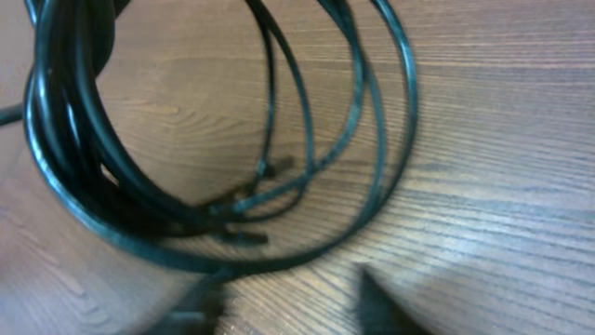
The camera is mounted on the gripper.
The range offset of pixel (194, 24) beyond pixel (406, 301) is 28.6 cm.
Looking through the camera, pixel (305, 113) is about 33.8 cm away.
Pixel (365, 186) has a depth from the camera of 27.6 cm.
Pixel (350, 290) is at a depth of 25.1 cm.
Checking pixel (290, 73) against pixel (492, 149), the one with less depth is pixel (492, 149).
